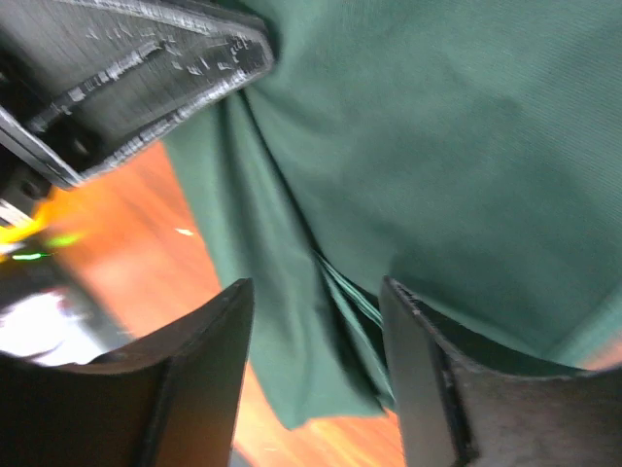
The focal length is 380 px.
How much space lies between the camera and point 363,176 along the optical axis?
138 millimetres

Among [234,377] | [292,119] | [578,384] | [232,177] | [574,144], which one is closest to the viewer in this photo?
[578,384]

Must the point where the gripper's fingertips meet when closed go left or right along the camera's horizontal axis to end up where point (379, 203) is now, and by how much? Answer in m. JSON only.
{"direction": "right", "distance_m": 0.023}

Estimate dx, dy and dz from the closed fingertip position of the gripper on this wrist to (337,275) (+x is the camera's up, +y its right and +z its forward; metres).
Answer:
(0.002, 0.010, 0.018)

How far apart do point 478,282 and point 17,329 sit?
0.522m

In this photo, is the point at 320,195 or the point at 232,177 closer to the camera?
the point at 320,195

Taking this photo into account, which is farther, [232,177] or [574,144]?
[232,177]

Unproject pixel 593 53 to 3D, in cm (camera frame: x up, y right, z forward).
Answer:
(4.3, 6.3, 8.7)

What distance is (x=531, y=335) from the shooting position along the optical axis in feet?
0.427

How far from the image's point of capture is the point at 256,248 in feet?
0.614

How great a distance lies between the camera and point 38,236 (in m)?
0.448

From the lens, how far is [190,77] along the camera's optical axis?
0.413ft

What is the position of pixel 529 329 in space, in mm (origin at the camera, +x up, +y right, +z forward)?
(-31, 72, 130)

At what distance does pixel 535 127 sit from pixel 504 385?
78 mm

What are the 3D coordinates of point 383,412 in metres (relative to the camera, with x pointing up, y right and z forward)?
(-0.082, 0.031, 0.182)

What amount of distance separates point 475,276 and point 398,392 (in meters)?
0.048

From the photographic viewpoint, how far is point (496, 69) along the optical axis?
10.0cm

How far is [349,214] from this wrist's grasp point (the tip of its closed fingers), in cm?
3.1

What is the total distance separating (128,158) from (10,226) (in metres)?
0.042

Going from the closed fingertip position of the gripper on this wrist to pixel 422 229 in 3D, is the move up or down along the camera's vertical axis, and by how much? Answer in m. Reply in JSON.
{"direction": "up", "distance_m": 0.022}

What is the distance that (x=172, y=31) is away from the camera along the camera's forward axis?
0.115 metres

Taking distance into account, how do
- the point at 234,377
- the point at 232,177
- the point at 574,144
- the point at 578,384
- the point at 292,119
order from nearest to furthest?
the point at 578,384 < the point at 574,144 < the point at 234,377 < the point at 292,119 < the point at 232,177

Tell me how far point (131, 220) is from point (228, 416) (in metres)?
0.217

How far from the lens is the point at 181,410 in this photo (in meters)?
0.074

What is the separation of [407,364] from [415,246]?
4.8 cm

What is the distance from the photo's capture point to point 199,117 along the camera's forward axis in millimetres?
171
